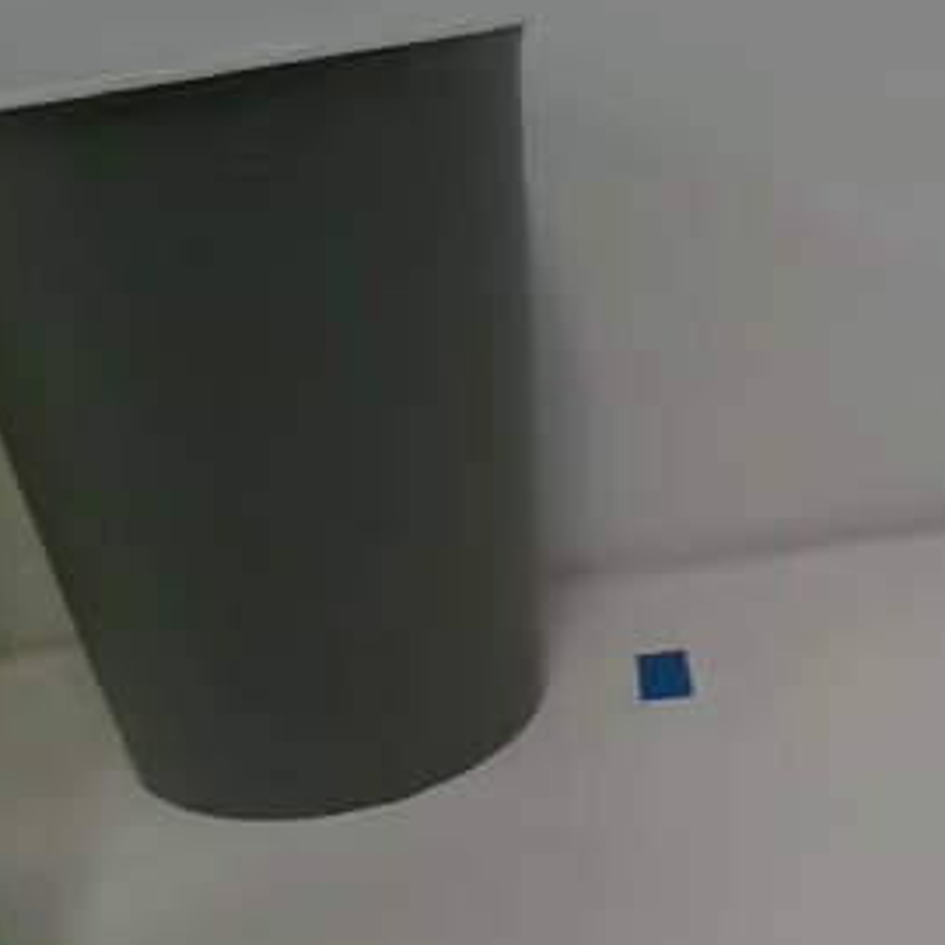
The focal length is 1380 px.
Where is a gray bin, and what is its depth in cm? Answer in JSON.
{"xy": [274, 425], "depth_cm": 39.1}
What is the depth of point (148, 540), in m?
0.410
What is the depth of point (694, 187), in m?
0.544
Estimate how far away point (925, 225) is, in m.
0.552
